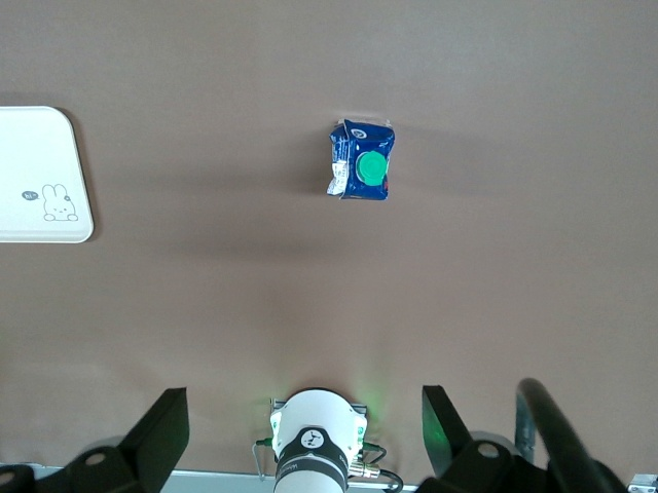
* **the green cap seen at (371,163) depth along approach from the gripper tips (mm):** 258
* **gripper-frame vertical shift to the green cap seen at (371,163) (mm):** 117 up
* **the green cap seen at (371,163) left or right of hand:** right
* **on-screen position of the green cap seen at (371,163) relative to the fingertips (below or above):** above
